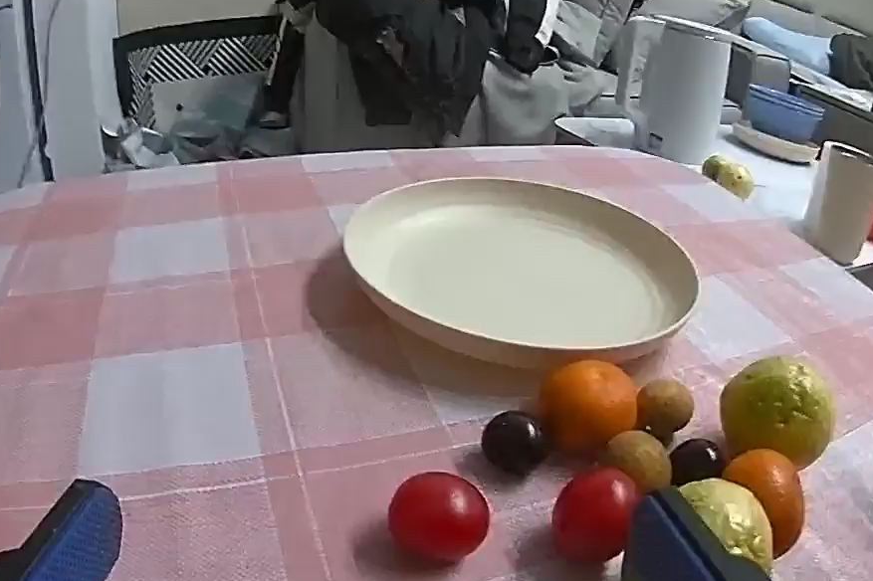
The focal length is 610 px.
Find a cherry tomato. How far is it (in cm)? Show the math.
Pixel: (438, 518)
Edge pixels: (391, 501), (487, 531)
Span in pixels = √((487 − 391)² + (531 − 501)²) = 101 px
Real span ≈ 3.3 cm
Distance from the camera = focal length × real span ÷ span in pixels = 610 × 3.3 ÷ 101 = 19.9 cm
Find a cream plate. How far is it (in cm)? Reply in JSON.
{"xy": [504, 272], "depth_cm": 35.8}
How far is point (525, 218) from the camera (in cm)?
41.8
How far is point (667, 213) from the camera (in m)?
0.456
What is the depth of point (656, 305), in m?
0.327
